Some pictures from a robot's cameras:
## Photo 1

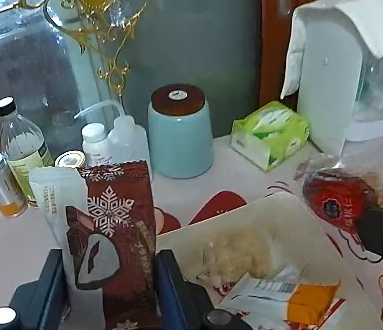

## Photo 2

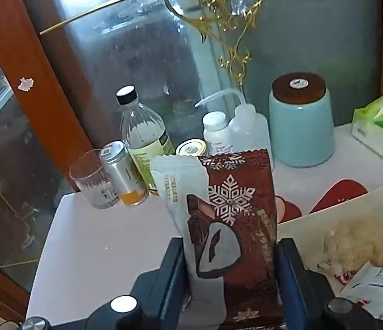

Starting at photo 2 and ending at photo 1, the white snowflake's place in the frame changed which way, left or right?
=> Left
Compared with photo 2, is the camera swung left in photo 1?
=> No
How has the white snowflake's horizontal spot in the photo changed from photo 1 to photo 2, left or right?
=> Right
